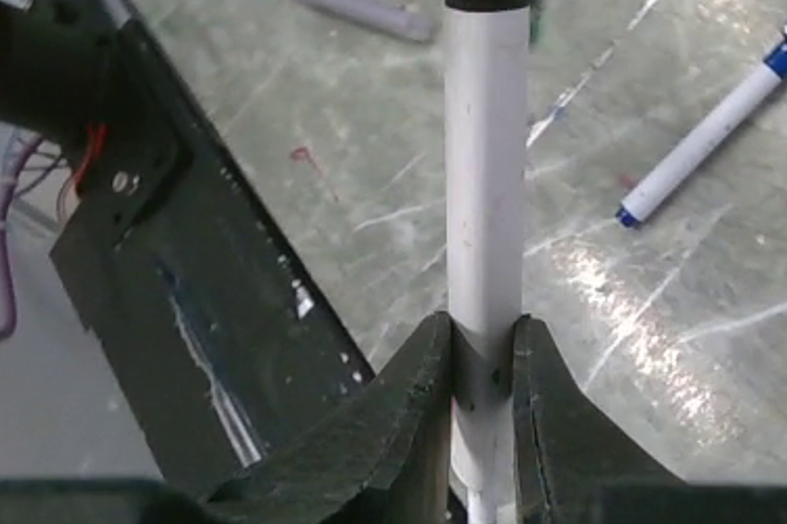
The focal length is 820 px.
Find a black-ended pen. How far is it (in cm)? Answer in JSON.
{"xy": [487, 157], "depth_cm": 12.6}
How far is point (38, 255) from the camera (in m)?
0.476
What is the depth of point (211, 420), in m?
0.377
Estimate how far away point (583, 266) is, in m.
0.299
